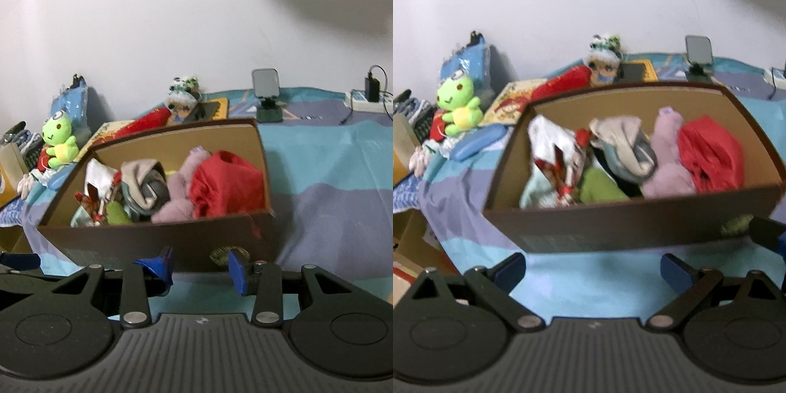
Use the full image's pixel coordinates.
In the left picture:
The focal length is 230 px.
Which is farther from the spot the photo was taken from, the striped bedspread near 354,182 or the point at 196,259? the striped bedspread near 354,182
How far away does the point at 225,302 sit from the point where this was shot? 238 mm
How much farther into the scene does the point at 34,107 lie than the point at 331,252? 580 mm
